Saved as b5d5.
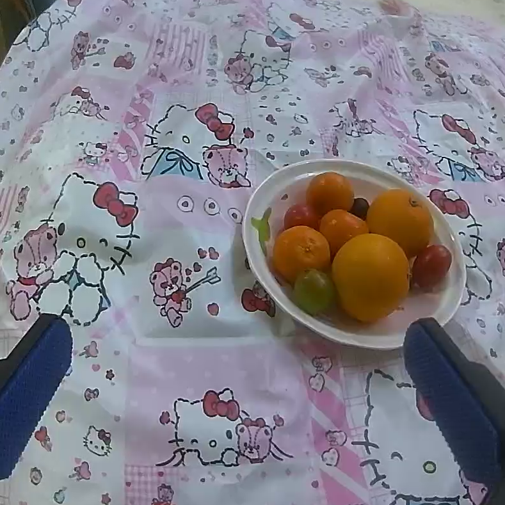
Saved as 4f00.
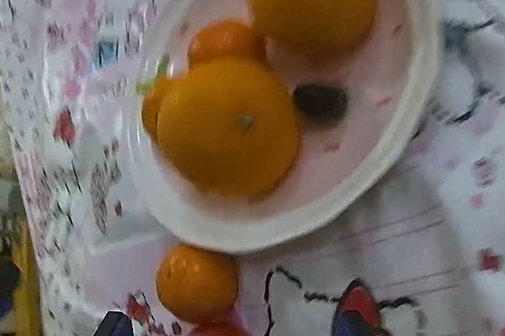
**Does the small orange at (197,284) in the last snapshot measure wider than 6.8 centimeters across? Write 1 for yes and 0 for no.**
0

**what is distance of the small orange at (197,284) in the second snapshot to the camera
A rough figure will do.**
18 centimeters

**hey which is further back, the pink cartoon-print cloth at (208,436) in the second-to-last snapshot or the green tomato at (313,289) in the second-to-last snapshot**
The green tomato

